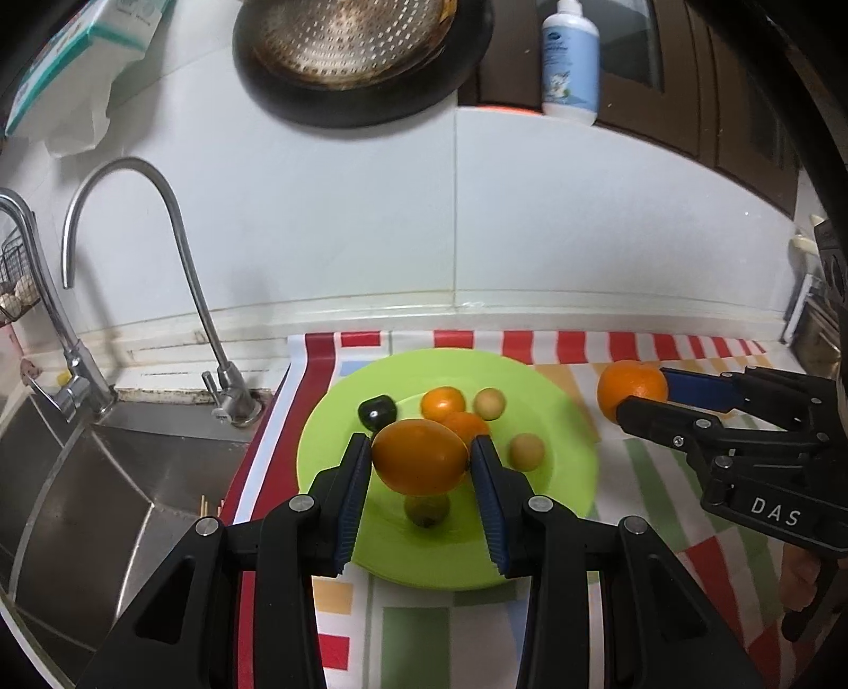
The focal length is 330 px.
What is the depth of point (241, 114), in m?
0.204
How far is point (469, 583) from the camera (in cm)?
14.4
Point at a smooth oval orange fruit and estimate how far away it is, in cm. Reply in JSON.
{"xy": [419, 458], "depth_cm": 11.8}
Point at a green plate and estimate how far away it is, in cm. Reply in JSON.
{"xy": [445, 556], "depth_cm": 16.2}
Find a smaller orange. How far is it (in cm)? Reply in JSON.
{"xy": [443, 400], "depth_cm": 24.5}
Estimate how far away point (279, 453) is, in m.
0.241
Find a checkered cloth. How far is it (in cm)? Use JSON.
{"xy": [384, 635], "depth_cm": 13.1}
